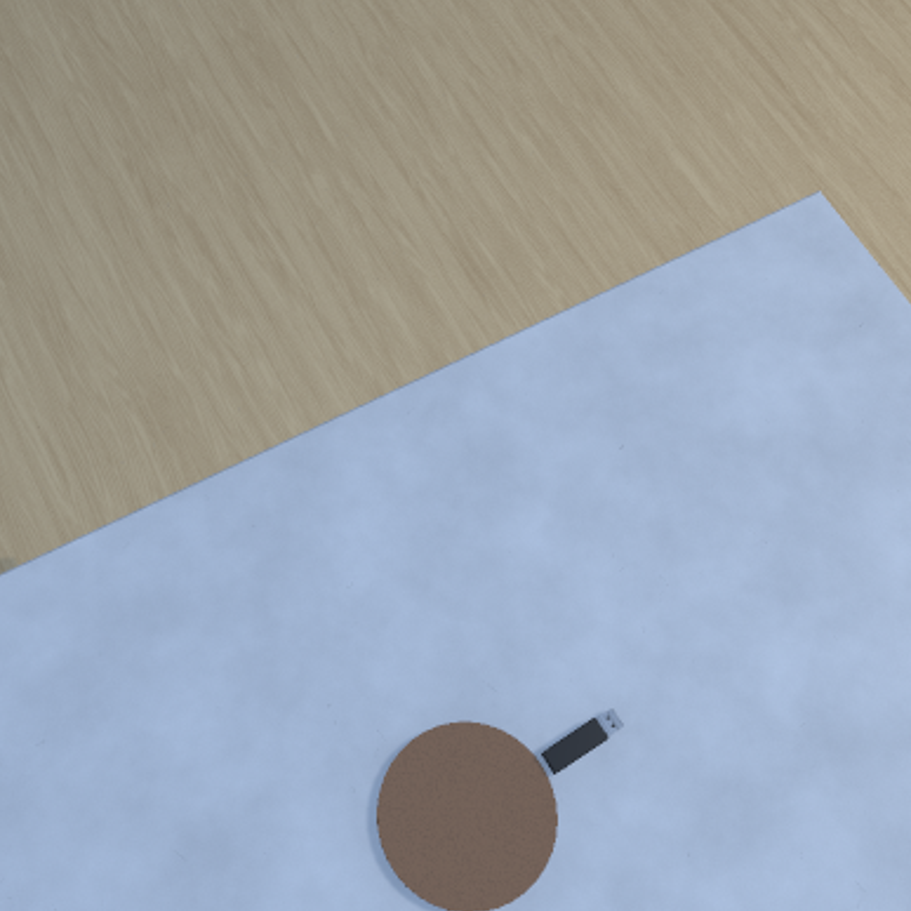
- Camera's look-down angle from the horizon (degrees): 67
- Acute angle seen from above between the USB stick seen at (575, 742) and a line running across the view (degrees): 33
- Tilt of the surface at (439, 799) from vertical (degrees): 90
